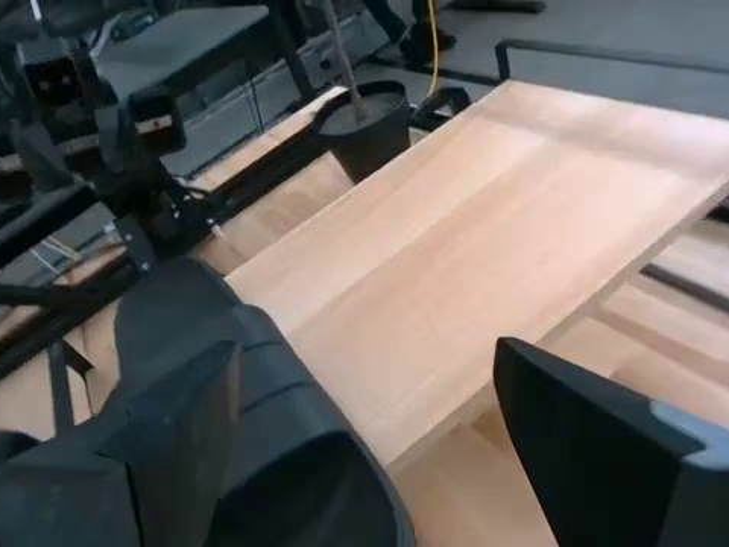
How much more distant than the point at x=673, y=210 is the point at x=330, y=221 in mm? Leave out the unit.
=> 83
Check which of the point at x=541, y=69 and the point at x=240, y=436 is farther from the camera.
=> point at x=541, y=69
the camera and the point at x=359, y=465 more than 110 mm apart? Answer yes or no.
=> yes
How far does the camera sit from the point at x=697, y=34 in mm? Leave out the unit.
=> 2268
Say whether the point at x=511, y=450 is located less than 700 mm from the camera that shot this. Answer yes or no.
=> yes
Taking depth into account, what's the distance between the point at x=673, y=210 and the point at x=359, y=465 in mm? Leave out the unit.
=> 209
